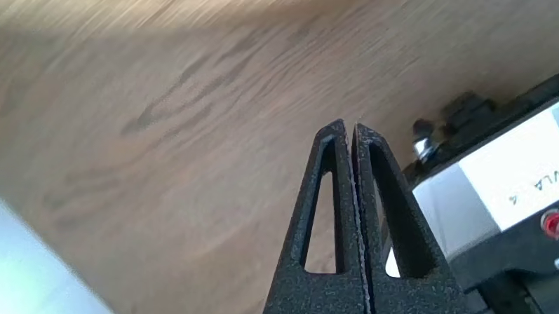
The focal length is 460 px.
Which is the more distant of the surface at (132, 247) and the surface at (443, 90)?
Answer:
surface at (132, 247)
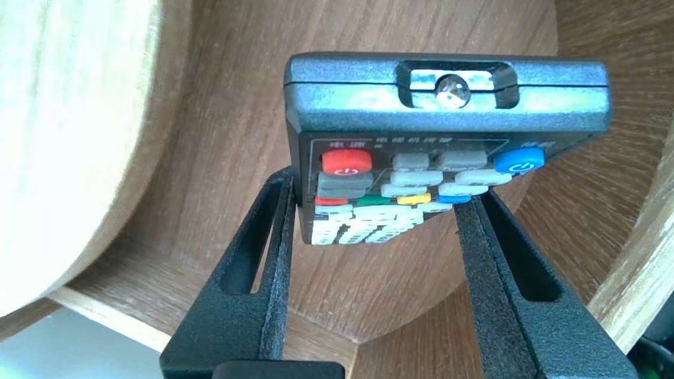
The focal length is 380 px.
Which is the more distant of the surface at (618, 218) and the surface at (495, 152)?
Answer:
surface at (618, 218)
